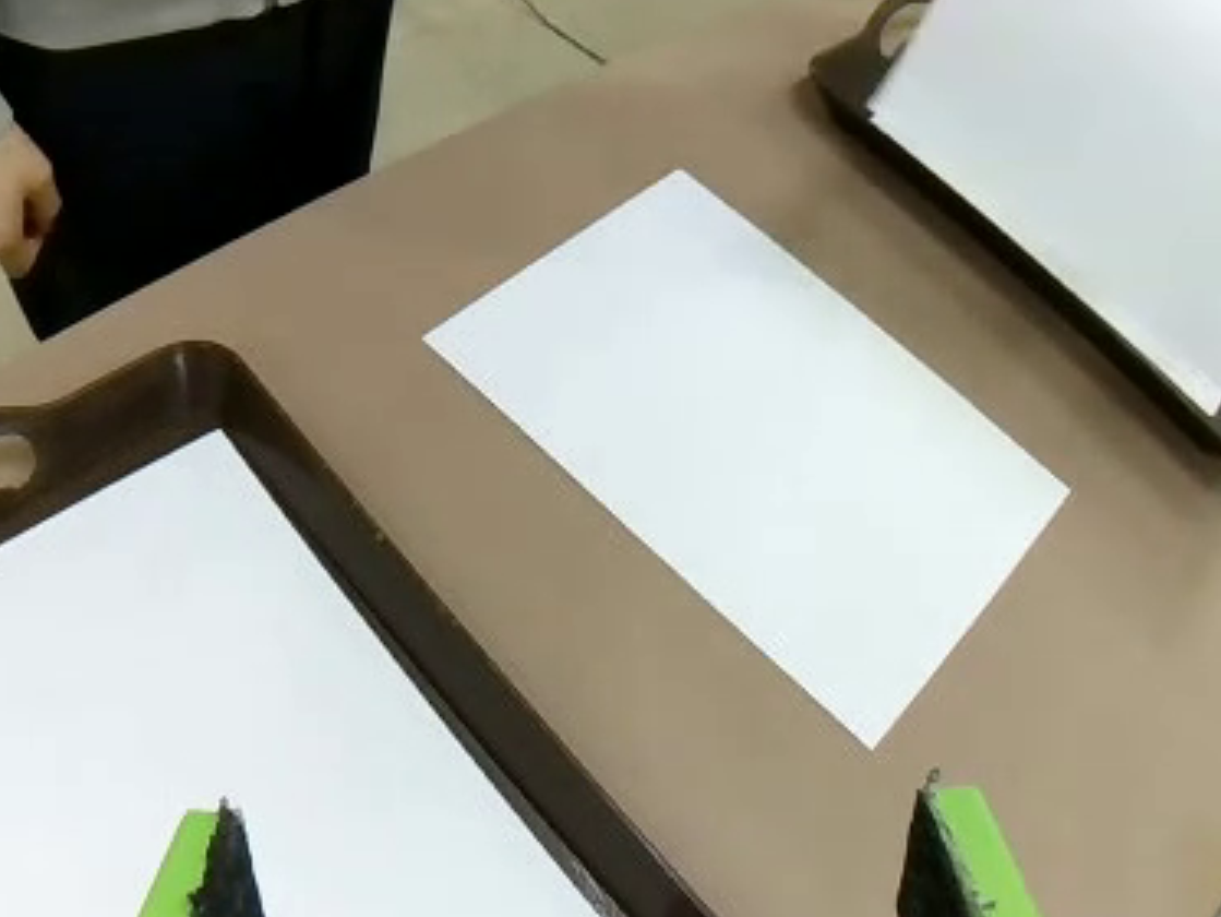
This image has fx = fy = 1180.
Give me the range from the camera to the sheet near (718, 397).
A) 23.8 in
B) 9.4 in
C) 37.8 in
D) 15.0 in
A
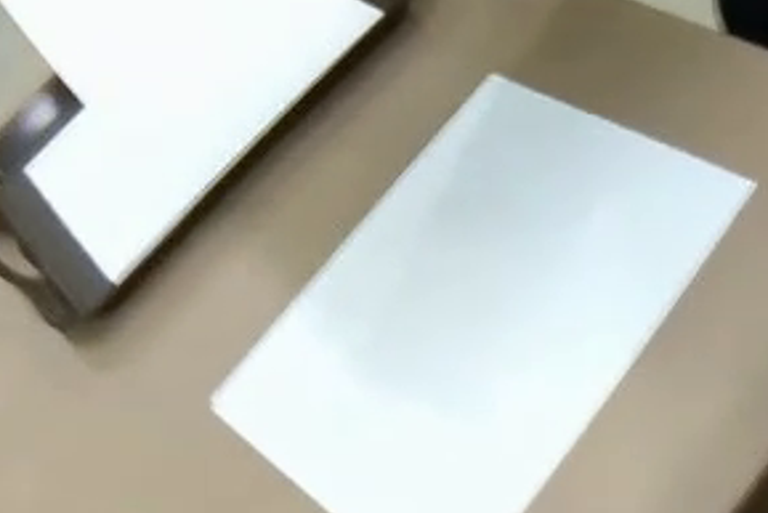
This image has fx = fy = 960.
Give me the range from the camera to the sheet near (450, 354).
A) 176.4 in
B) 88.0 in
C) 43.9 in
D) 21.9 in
D
